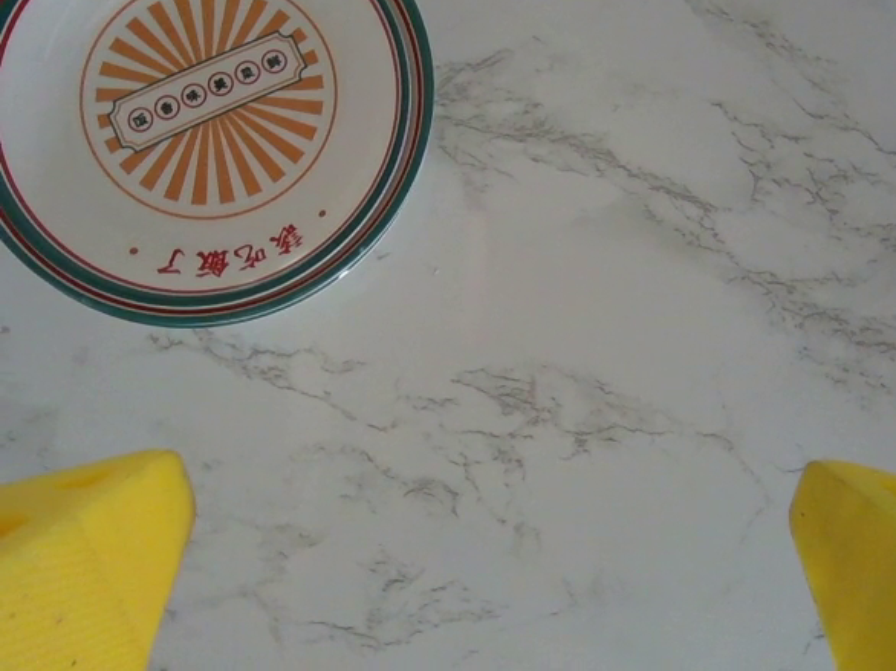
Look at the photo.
What movement along the gripper's own three axes takes its tips to the sunburst plate at pixel (199, 121), in cm? Format: JSON Use signs: + is right and down and forward.
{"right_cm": -13, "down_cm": -1, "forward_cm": 19}
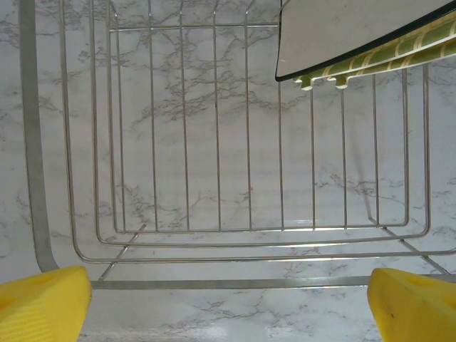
What movement along the gripper's own three axes takes its tips to the yellow patterned square plate at pixel (399, 53), in cm? Format: JSON Positive means right and down and forward.
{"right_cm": 11, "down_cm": -7, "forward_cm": 13}
